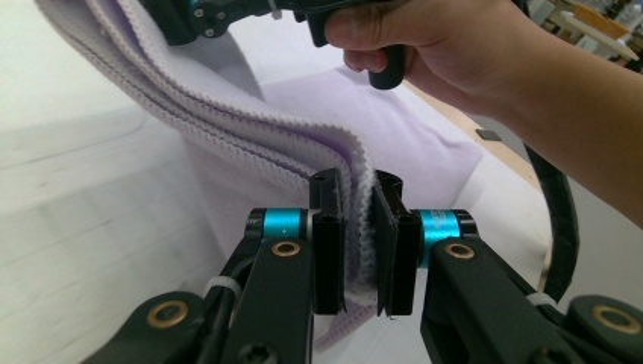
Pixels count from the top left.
what depth is pixel column 99, row 46 at
[mm] Leave out the unit. Answer: 113
So how far away from us is pixel column 335, row 67 in this picture, in mm? Leave out the unit. Answer: 408
Say the depth of pixel column 272, row 91. [mm] Leave out the unit. Answer: 316
For this image, is the camera closer to pixel column 392, row 328 or not, when compared with pixel column 370, row 282? Return a boolean. Answer: false
Can you tell me whether pixel column 393, row 226 or pixel column 161, row 252 is closer to the camera? Answer: pixel column 393, row 226
How far are pixel column 393, row 226 and pixel column 335, row 67 from each other, in mm? Leave out the unit. Answer: 365
